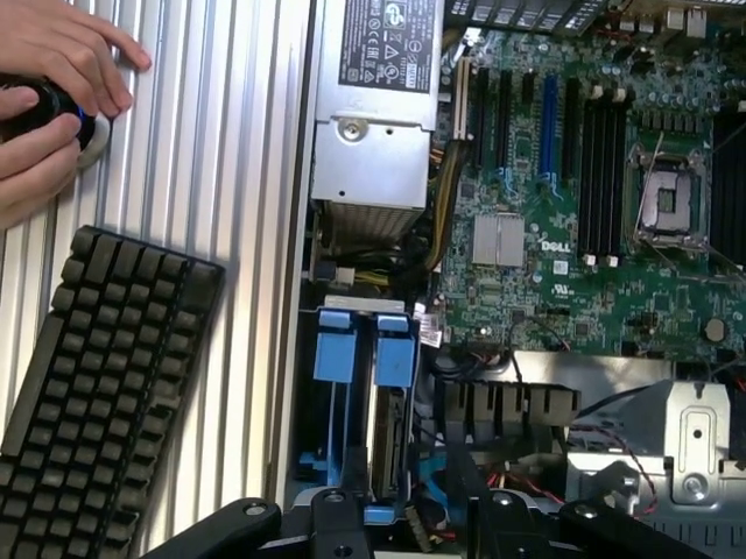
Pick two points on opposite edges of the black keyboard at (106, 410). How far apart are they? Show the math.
True size ≈ 11.9 cm
Opposite edges: (23, 382), (168, 432)
Size in the image = √((168 - 23)² + (432 - 382)²) = 153 px
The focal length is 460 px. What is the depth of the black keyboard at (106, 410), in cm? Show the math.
Depth = focal length × true size / size in the image = 460 × 11.9 / 153 = 35.8 cm
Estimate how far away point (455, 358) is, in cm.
40.0
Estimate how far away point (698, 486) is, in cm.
31.7
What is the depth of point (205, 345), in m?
0.402
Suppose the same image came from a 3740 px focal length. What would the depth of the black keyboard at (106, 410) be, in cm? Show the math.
Depth = focal length × true size / size in the image = 3740 × 11.9 / 153 = 290.9 cm
